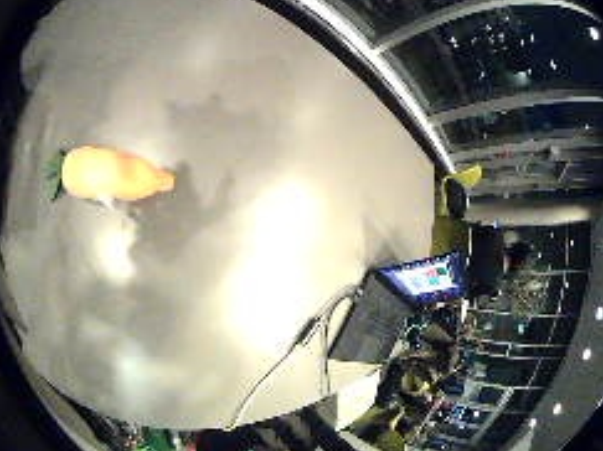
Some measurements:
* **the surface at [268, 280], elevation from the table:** 0.000 m
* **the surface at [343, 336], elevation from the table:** 0.018 m
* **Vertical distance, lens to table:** 0.287 m
